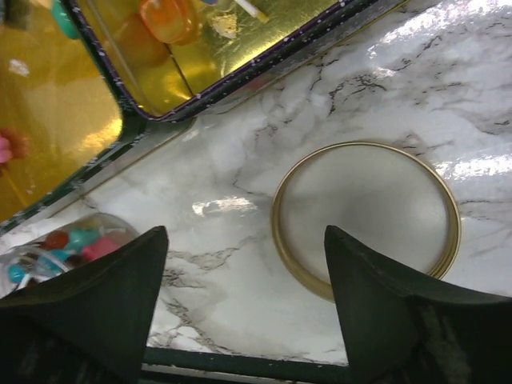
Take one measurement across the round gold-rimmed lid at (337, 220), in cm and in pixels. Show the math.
Physical size: about 8.8 cm
Edge pixels: (273, 234), (452, 197)
Size in the image = sqrt((452 - 273)^2 + (234 - 197)^2) = 183 px
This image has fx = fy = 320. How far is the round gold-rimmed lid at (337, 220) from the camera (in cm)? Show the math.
Distance from the camera = focal length * physical size / size in the image = 320 * 8.8 / 183 = 15.4 cm
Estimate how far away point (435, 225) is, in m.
0.146
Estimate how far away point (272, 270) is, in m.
0.185
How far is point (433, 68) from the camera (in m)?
0.128
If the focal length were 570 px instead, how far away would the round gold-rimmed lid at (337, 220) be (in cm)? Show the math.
Distance from the camera = focal length * physical size / size in the image = 570 * 8.8 / 183 = 27.4 cm
